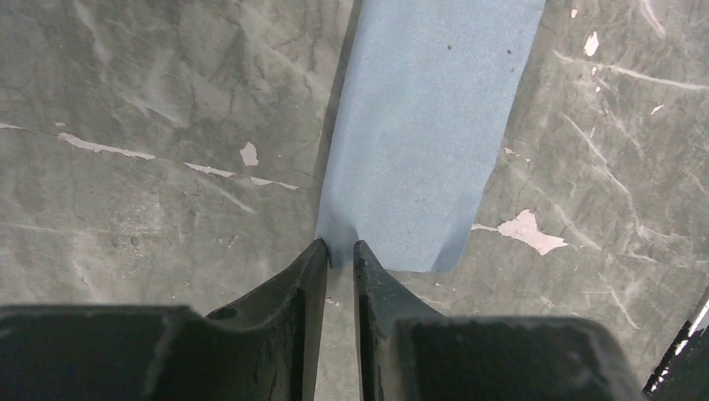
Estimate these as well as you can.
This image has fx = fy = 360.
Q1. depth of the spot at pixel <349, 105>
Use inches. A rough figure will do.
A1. Approximately 5 in.

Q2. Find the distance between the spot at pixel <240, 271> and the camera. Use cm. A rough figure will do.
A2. Roughly 15 cm from the viewpoint.

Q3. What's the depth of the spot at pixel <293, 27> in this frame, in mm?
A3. Its depth is about 124 mm.

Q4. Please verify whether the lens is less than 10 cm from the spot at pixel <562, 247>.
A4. No

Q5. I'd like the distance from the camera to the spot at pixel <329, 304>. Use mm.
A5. Depth: 163 mm.

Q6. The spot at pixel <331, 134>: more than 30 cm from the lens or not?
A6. No

